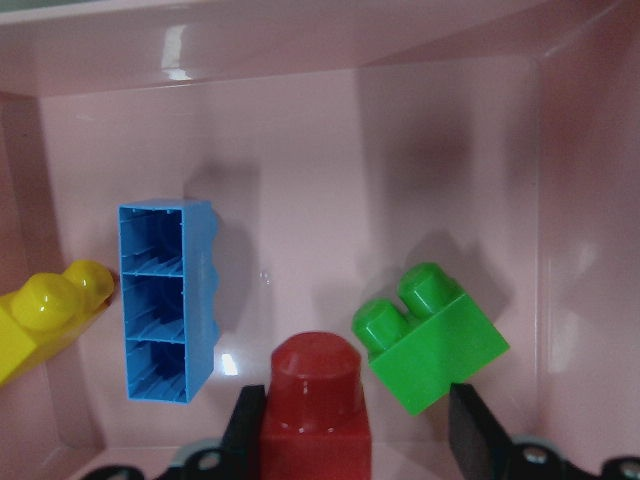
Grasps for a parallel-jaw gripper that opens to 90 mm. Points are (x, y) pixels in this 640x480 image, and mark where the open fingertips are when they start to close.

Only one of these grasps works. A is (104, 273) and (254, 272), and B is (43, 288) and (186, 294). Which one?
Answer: A

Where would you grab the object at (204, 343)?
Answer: [[111, 296], [248, 292]]

